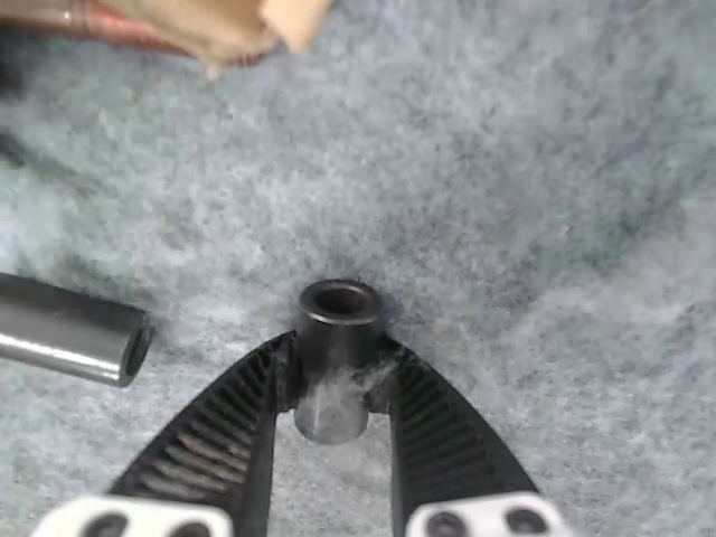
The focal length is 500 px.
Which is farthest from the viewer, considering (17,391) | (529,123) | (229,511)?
(17,391)

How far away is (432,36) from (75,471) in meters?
0.15

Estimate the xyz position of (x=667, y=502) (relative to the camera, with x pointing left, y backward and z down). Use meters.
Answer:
(-0.083, -0.140, 0.065)

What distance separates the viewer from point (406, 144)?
9.9cm

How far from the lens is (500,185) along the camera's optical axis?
102 millimetres

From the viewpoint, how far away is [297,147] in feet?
0.33

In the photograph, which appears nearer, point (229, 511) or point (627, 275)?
point (229, 511)

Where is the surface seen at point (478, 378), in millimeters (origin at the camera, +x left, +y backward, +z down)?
(-27, -124, 27)

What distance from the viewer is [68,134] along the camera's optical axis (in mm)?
101

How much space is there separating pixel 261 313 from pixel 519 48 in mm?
77

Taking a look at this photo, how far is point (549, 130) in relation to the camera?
0.10m

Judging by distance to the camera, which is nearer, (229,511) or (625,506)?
(229,511)

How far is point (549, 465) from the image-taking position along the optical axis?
0.445 feet

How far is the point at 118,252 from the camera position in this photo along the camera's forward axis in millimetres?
112

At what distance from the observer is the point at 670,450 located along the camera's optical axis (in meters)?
0.13

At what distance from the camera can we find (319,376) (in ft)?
0.35

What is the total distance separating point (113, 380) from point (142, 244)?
0.099 ft

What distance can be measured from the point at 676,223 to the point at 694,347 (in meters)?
0.03

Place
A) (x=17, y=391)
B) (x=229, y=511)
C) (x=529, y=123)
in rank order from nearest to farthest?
1. (x=229, y=511)
2. (x=529, y=123)
3. (x=17, y=391)

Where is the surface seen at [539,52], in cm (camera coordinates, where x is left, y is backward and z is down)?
(-3.1, -9.1, -3.9)

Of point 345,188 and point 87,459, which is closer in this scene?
point 345,188

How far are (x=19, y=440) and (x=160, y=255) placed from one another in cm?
7.7
